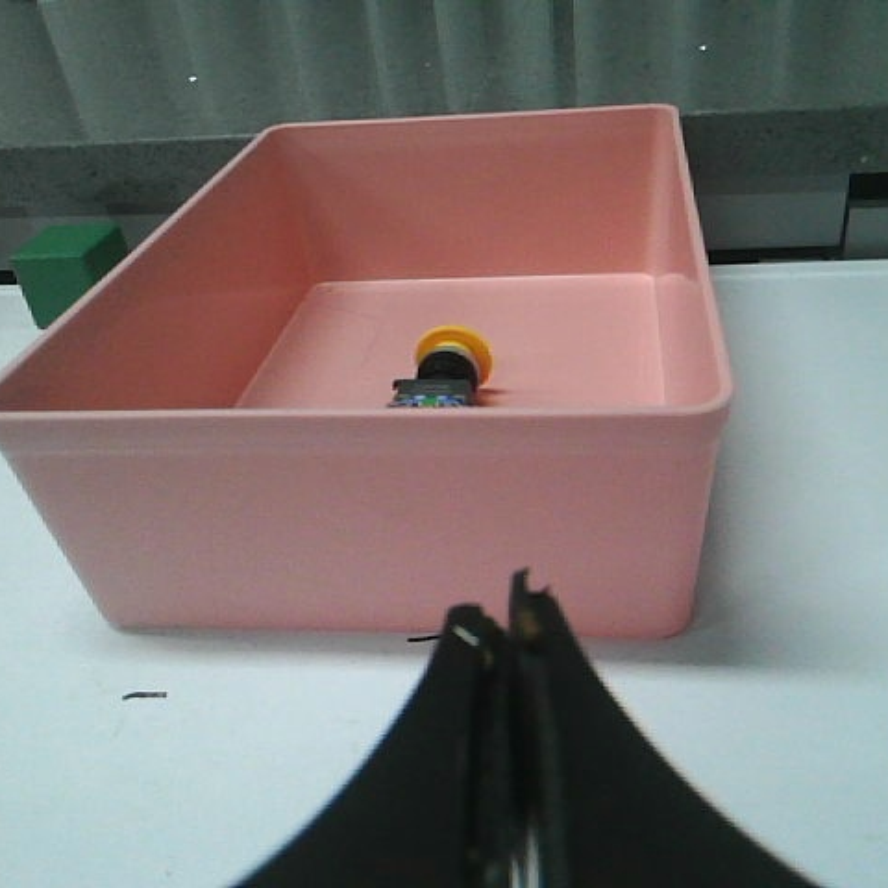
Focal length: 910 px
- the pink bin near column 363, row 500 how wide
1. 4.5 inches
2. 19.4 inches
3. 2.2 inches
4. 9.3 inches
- 4
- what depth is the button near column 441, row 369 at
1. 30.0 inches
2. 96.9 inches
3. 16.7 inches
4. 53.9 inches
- 3
